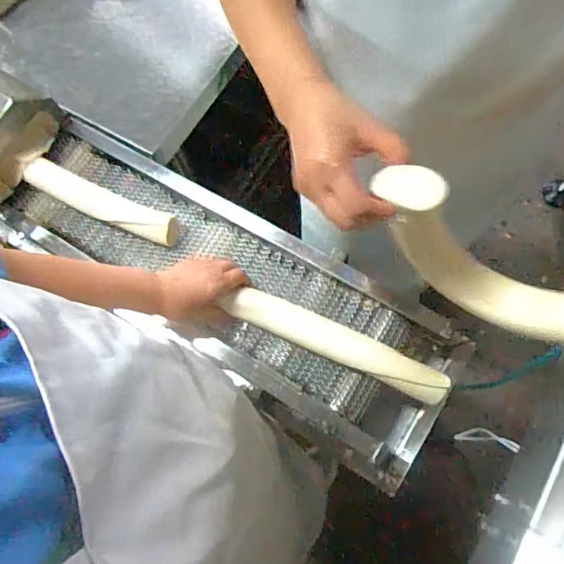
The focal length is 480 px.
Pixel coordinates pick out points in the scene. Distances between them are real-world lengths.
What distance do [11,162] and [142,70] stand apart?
0.288 m

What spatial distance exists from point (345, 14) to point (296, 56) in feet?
0.252

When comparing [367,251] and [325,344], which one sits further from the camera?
[367,251]

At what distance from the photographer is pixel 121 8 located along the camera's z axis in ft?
3.026

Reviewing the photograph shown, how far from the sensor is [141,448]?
0.940ft

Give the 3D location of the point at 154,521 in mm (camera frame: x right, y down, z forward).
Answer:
(-70, 133, 265)

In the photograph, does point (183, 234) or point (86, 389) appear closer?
point (86, 389)

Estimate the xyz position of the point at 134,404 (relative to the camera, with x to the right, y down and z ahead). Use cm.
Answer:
(-9.3, 7.7, 30.1)

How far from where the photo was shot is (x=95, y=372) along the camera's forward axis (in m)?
0.285

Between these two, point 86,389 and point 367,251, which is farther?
point 367,251

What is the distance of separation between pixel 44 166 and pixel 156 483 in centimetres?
64.1

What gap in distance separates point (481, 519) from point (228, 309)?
43.6 centimetres

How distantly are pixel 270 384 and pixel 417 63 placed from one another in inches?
17.07

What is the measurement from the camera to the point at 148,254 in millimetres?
743

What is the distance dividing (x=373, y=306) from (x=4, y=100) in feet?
2.069

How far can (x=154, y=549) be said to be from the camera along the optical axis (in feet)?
0.832

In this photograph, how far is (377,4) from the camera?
44.9 centimetres

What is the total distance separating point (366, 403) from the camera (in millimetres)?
642

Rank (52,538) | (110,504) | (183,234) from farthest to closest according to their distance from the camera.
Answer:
(183,234) → (110,504) → (52,538)

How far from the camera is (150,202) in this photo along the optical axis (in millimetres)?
753

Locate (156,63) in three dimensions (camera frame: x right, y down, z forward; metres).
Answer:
(-0.232, -0.404, 0.883)

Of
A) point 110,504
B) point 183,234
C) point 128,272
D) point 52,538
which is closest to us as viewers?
point 52,538

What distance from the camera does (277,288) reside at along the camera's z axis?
0.705 m
